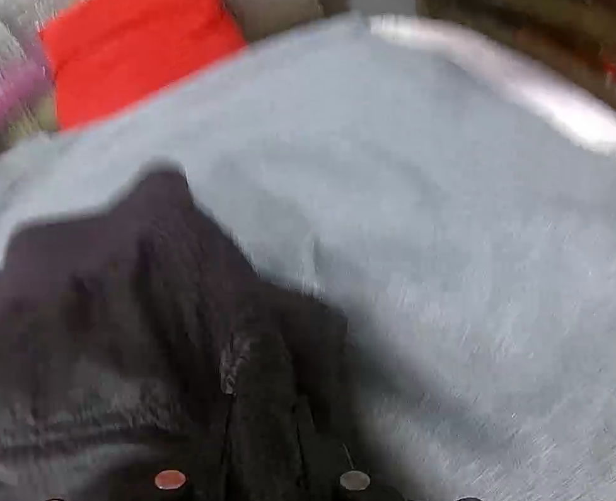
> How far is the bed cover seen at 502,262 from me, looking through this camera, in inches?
Close to 6 inches.
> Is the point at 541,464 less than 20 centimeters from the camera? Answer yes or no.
yes
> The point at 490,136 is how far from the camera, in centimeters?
22 centimeters or so.
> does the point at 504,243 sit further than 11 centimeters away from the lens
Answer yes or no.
yes
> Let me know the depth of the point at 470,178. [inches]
Estimated at 8 inches.
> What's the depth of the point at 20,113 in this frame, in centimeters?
It's about 76 centimeters away.
